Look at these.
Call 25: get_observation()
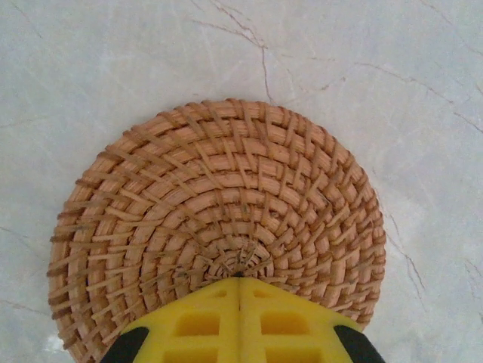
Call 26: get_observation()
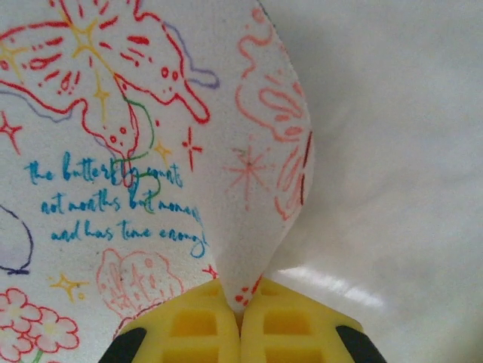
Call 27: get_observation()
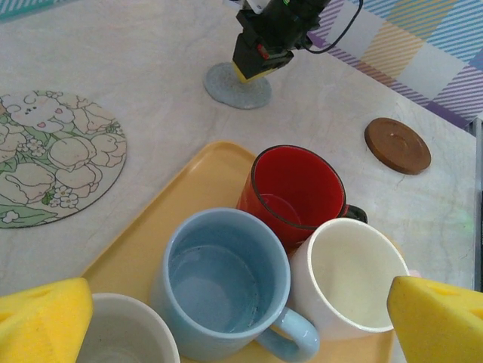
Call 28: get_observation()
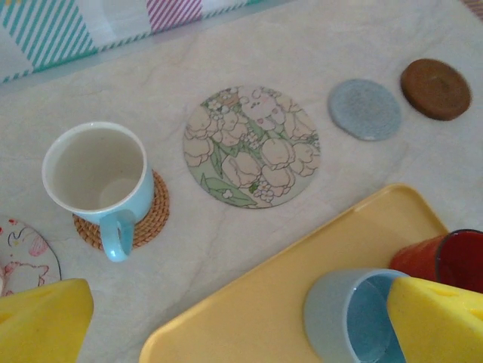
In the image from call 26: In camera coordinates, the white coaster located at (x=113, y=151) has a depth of 8.3 cm.
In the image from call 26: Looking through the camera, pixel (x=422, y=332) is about 10.6 cm away.
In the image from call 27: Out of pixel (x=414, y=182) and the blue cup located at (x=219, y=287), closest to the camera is the blue cup located at (x=219, y=287).
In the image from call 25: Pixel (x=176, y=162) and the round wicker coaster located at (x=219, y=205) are 1.7 cm apart.
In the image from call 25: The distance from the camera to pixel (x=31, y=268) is 8.6 cm.
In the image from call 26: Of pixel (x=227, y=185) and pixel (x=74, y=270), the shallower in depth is pixel (x=227, y=185).
